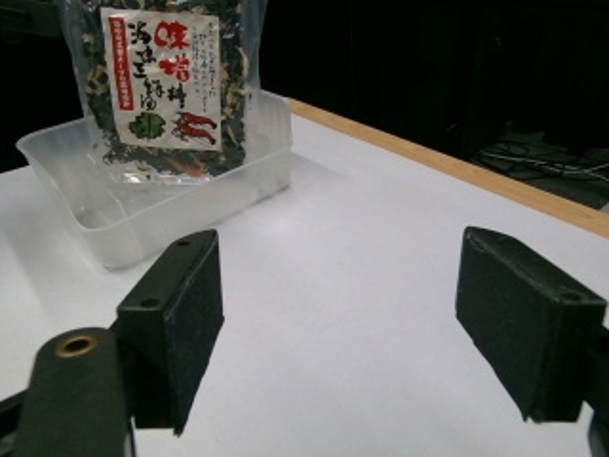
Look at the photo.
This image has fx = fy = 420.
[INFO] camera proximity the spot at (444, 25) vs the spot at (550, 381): The spot at (550, 381).
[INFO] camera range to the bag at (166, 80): 36.0 centimetres.
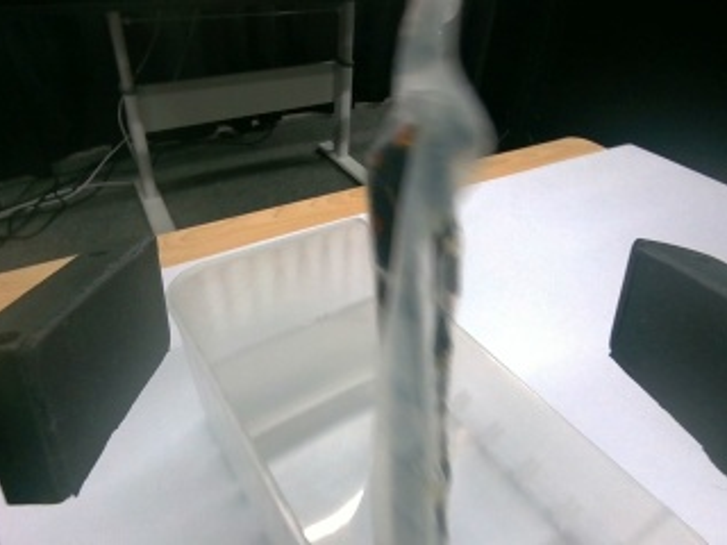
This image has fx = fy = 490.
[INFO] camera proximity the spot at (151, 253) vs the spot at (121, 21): The spot at (151, 253).
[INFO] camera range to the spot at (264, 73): 170.9 centimetres.
